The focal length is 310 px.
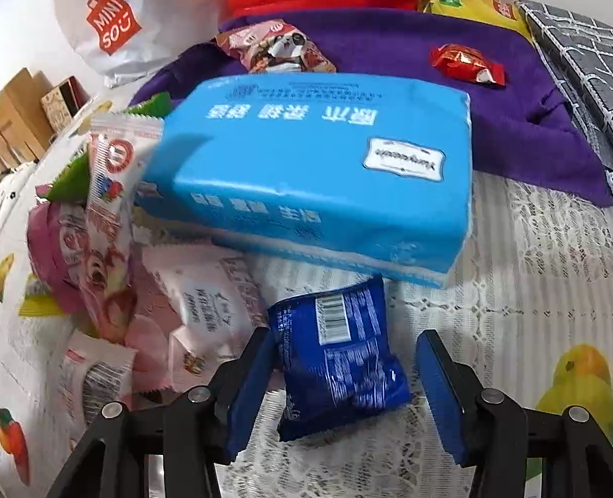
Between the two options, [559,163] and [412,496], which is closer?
[412,496]

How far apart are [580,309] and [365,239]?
0.392 ft

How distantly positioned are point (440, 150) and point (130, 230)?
0.414 ft

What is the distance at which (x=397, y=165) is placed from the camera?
97mm

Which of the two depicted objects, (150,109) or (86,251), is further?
(150,109)

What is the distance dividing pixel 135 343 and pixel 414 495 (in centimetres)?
13.4

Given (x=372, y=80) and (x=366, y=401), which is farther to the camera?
(x=372, y=80)

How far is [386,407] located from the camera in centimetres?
9.3

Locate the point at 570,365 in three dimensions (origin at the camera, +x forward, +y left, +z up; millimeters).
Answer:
(96, -120, -54)

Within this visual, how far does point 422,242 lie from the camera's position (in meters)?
0.095

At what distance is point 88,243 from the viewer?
117 mm

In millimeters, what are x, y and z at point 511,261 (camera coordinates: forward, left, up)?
(130, -101, -6)

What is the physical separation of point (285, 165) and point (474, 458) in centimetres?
10.7

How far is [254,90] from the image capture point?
0.136m

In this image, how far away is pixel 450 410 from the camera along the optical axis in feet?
0.230

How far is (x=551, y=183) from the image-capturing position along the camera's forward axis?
14.3 centimetres

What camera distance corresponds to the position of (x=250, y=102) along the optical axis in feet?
0.426

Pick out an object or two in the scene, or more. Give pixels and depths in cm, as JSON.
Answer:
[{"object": "light blue tissue pack", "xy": [309, 176], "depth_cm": 10.3}, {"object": "small dark blue snack packet", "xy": [340, 357], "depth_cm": 10.1}, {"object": "yellow pack", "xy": [469, 5], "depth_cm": 23.4}]
